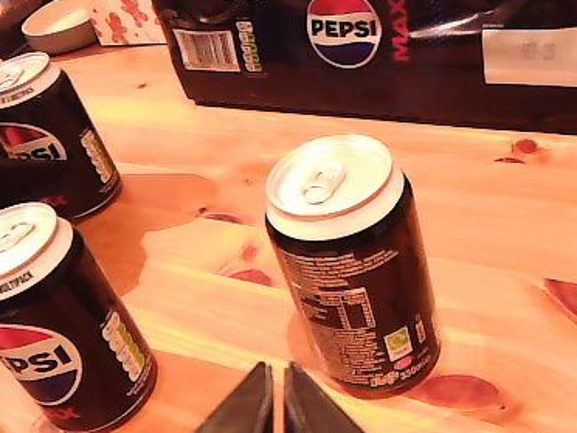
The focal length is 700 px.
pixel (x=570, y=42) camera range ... 41.0 centimetres.
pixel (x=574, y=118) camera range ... 43.8 centimetres.
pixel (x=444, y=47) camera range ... 45.5 centimetres.
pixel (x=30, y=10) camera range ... 86.5 centimetres.
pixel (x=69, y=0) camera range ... 85.8 centimetres.
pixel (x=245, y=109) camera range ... 59.4 centimetres.
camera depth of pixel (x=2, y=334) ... 31.6 centimetres.
